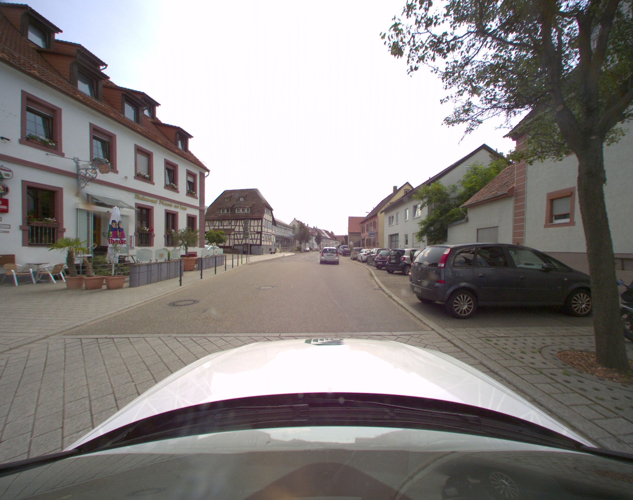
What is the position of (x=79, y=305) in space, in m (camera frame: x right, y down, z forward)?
(-6.14, 1.43, 6.02)

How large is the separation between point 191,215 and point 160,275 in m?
9.56

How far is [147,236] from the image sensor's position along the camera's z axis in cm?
1463

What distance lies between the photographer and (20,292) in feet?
23.9

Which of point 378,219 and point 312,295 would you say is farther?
point 378,219

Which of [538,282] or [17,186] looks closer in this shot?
[538,282]

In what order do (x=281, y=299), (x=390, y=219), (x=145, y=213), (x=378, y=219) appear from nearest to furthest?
(x=281, y=299)
(x=145, y=213)
(x=390, y=219)
(x=378, y=219)

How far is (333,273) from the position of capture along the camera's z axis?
1406 cm

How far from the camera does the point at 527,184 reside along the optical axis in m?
11.0

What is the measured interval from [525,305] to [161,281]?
1238 cm

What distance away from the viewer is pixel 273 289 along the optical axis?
8.57 metres

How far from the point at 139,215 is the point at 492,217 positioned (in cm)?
2042

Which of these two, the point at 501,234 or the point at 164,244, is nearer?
the point at 501,234

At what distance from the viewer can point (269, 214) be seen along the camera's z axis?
47.1 m

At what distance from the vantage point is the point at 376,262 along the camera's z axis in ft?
56.4

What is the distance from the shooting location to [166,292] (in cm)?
801

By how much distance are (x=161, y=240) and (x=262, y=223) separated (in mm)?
26791

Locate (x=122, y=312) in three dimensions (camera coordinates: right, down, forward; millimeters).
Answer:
(-4760, 1503, 5680)

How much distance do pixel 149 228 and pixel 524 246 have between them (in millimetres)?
17830

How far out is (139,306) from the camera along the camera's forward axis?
624cm

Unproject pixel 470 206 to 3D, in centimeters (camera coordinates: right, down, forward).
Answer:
(955, -263, 1509)

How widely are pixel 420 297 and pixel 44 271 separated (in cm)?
1403

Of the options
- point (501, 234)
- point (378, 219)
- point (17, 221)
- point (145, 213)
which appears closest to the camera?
point (17, 221)
